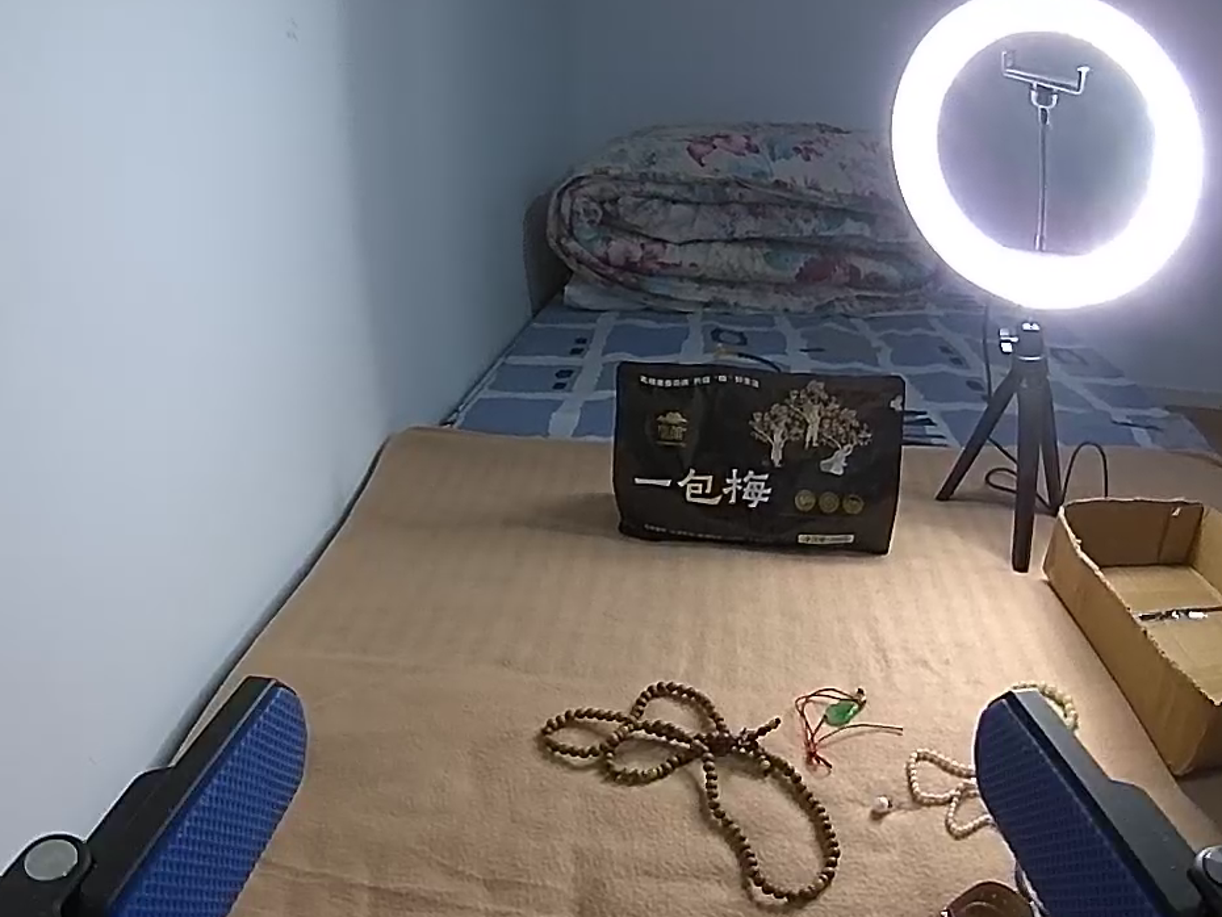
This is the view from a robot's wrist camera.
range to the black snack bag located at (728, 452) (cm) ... 65.6
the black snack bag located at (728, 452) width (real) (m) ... 0.143
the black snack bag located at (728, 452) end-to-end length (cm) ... 23.4
